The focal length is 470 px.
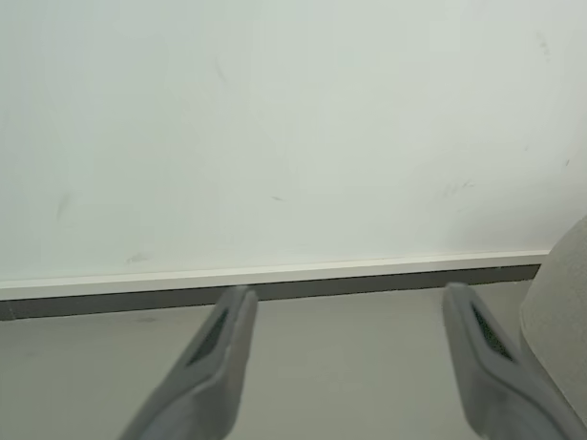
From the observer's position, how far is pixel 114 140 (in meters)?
0.616

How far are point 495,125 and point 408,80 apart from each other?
0.543ft

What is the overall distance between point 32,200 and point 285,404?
43.0 centimetres

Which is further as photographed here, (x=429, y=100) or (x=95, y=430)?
(x=429, y=100)

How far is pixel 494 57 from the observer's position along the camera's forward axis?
0.633 metres

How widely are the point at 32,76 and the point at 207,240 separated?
297 mm

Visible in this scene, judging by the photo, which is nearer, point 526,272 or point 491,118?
point 491,118

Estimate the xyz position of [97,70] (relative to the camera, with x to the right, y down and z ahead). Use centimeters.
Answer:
(-22.1, -17.0, 57.0)

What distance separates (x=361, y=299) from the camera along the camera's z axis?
0.818 m

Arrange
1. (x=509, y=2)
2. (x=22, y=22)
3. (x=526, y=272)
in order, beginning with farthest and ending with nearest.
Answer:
(x=526, y=272)
(x=509, y=2)
(x=22, y=22)

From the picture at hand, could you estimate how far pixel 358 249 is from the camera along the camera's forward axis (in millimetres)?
777

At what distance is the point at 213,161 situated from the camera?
0.653 metres

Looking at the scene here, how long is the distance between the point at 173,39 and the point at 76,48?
104 millimetres

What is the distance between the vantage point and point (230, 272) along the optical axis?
2.448ft

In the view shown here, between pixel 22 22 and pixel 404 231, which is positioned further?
pixel 404 231

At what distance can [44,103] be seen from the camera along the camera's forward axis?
1.903 ft

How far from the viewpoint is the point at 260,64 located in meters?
0.594

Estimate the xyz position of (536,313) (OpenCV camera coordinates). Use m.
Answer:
(0.327, 0.125, 0.590)

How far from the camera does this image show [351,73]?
2.019ft

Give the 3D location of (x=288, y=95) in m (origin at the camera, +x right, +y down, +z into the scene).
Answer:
(-0.004, -0.159, 0.620)

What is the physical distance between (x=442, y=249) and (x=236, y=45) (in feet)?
1.566

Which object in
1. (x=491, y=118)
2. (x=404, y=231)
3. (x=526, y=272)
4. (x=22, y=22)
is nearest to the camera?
(x=22, y=22)

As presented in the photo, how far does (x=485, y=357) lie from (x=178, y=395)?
0.054m
